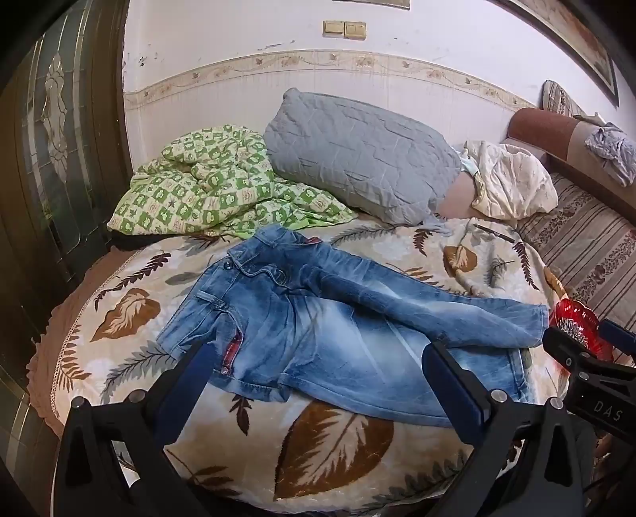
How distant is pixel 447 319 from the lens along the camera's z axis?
0.30 m

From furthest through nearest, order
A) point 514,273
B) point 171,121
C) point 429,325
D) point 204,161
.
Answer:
point 171,121 → point 204,161 → point 514,273 → point 429,325

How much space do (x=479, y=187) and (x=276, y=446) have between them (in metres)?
0.90

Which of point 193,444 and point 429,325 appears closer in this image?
point 193,444

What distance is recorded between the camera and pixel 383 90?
755mm

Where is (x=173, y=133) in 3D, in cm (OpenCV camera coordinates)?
(-67.8, -65.9, 86.1)

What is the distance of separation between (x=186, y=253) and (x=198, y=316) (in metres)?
0.26

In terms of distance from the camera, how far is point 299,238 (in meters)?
0.49

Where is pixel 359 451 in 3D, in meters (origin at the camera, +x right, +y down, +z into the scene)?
(0.046, 0.193, 0.209)

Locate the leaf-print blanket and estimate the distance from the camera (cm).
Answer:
(338,446), 21.6 cm

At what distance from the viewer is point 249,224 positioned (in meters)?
0.57

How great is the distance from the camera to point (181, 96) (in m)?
0.76

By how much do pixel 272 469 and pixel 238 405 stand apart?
8.8 cm

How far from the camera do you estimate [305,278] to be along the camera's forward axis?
0.39 meters

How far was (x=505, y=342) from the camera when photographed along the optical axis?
26.0 cm

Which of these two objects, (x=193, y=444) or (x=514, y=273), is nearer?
(x=193, y=444)

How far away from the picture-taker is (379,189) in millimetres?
584

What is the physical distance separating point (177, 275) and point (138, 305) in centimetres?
11.2
